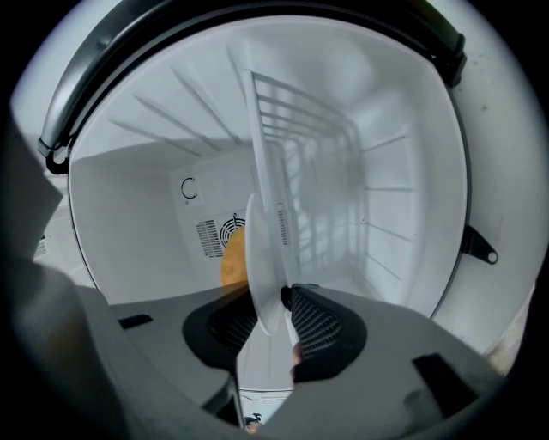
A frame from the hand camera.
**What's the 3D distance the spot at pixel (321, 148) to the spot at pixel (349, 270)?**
Approx. 29.3 cm.

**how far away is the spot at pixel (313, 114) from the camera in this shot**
Approx. 14.5 cm.

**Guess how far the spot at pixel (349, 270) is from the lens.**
Approx. 28.6 cm.

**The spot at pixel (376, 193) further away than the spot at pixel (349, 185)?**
Nope.

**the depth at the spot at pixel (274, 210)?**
Approx. 9.9 cm.

